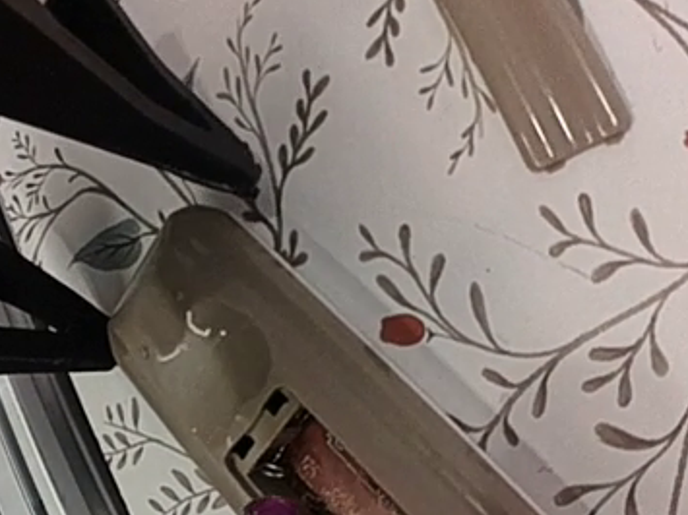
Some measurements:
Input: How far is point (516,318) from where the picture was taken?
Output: 13.0 cm.
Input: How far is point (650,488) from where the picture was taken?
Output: 11.2 cm.
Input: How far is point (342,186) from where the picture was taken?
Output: 15.2 cm.
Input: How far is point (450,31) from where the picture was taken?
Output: 14.3 cm.
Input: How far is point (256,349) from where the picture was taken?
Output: 13.3 cm.
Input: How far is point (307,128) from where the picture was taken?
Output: 15.9 cm.
